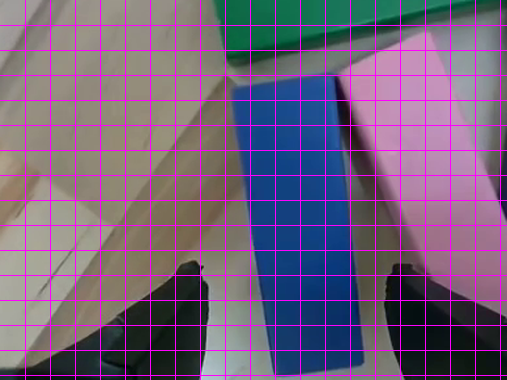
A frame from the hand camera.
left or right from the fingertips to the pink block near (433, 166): Right.
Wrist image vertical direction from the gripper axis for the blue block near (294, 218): Up.
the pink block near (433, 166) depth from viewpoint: 10.0 cm.
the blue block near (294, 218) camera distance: 10.1 cm.
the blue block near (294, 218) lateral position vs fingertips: Left: 0.2 cm.
